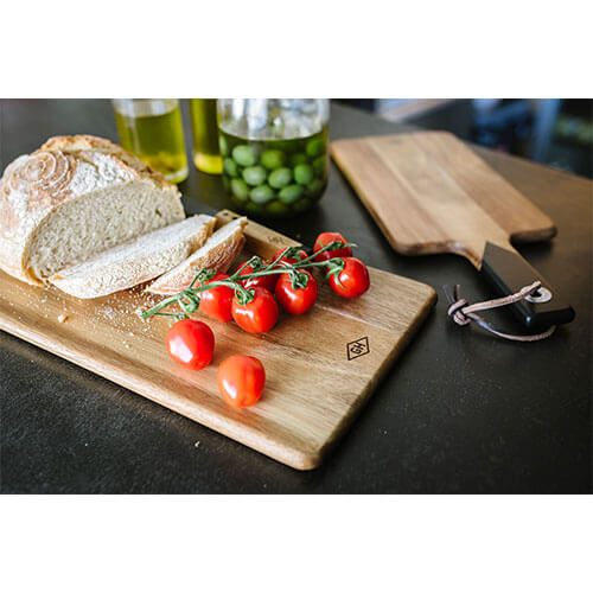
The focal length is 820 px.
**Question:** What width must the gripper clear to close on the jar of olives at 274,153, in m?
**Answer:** roughly 0.101 meters

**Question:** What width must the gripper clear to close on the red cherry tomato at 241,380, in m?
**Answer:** roughly 0.032 meters

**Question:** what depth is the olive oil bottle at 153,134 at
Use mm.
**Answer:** Close to 763 millimeters.

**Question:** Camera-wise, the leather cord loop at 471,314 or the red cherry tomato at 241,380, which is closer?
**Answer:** That would be the red cherry tomato.

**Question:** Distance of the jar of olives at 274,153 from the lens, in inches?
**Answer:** The depth is 26.9 inches.

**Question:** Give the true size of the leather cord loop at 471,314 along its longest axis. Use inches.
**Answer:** It's 3.2 inches long.

